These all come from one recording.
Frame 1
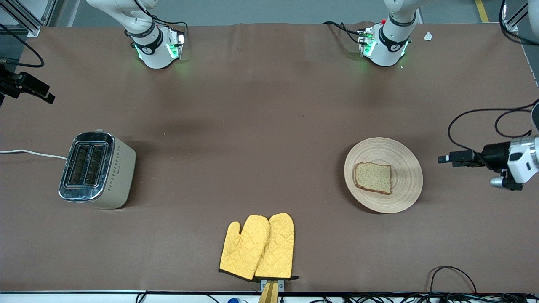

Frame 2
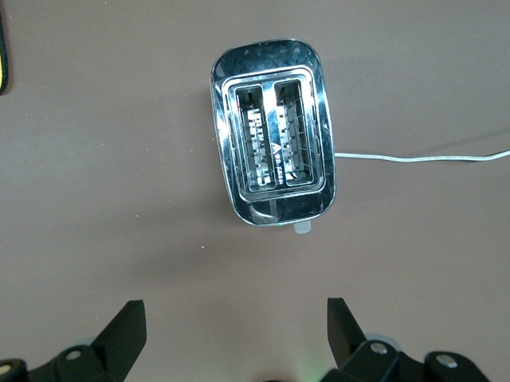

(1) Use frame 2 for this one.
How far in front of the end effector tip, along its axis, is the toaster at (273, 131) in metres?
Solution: about 0.267m
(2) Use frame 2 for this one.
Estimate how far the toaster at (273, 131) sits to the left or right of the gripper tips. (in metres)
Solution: 0.036m right
